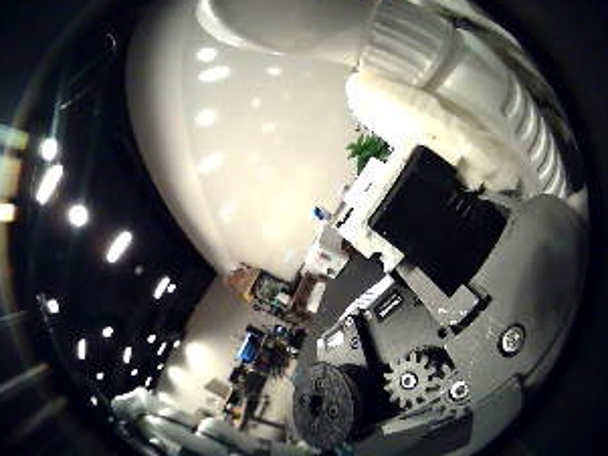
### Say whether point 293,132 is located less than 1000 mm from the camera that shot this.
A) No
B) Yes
B

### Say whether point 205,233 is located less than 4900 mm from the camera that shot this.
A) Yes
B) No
A

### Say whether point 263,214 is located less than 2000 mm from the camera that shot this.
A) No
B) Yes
B

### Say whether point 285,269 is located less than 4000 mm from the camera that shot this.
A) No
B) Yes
B

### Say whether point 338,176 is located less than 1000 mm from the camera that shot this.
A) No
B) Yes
B

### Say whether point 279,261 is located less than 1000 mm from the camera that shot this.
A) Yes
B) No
B

